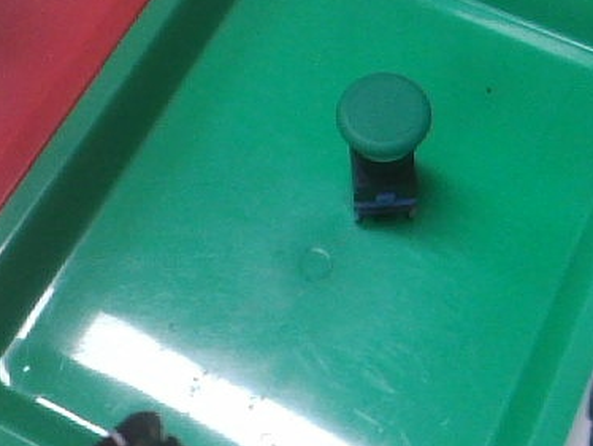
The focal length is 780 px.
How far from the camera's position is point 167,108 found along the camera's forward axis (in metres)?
0.405

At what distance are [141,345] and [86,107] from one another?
116 millimetres

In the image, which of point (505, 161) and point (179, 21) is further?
point (179, 21)

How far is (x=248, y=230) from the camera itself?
0.375 metres

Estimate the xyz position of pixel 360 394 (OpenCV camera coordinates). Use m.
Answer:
(0.028, 0.075, 0.340)

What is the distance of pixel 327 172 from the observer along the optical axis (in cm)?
38.4

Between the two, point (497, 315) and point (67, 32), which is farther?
point (67, 32)

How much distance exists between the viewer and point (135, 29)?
39.9 centimetres

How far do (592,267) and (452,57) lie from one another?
5.39 inches

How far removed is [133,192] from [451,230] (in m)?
0.154

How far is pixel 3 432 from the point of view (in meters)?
0.323

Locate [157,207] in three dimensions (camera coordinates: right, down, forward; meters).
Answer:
(-0.066, -0.007, 0.384)

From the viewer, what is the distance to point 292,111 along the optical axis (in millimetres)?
399

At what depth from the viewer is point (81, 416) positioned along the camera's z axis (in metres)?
0.347

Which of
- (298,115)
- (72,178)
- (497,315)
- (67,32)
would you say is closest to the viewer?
(497,315)

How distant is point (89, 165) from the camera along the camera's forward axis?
1.246ft

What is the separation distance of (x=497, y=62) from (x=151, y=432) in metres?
0.341

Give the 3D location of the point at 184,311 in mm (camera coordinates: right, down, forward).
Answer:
(-51, 41, 361)

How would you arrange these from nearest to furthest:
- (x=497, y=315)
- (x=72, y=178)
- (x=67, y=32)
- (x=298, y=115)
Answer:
(x=497, y=315) → (x=72, y=178) → (x=298, y=115) → (x=67, y=32)

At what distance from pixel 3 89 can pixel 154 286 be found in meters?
0.137

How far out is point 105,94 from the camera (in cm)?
38.5

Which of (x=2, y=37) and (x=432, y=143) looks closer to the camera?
(x=432, y=143)

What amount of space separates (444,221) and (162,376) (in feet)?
0.486
